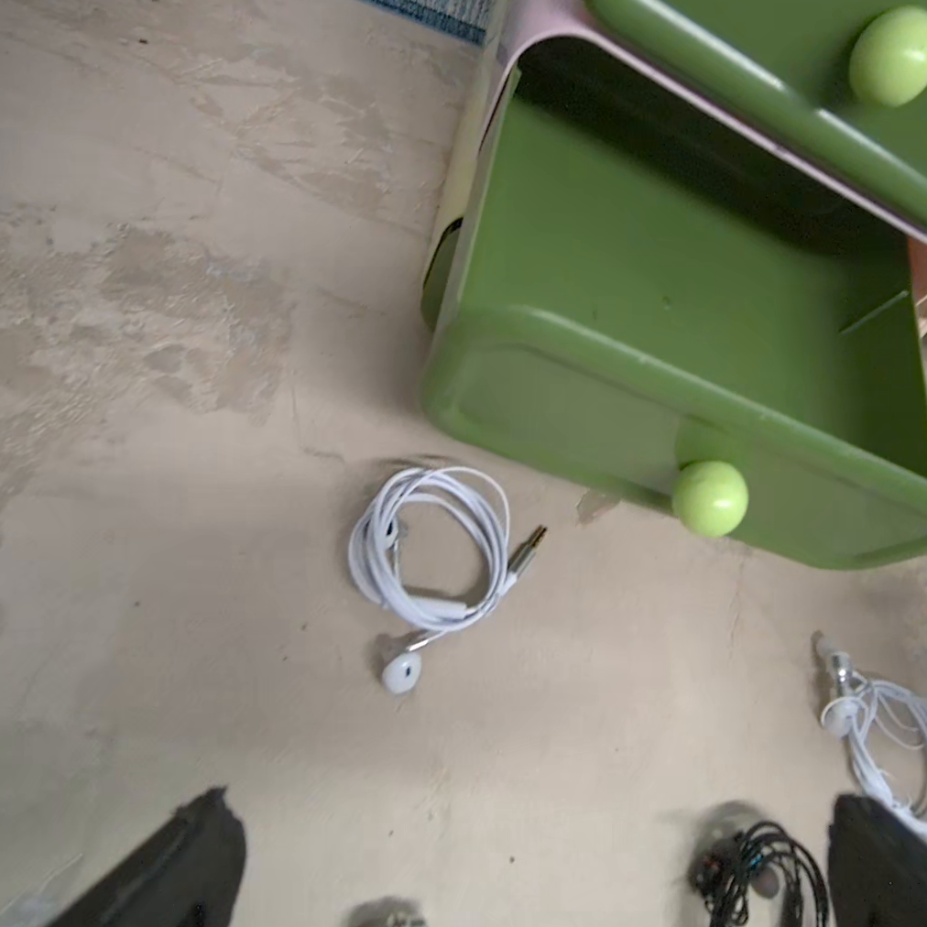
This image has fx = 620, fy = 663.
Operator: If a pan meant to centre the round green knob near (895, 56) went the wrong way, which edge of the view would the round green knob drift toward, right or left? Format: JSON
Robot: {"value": "right"}
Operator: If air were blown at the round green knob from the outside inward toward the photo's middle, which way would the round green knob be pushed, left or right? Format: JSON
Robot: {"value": "left"}
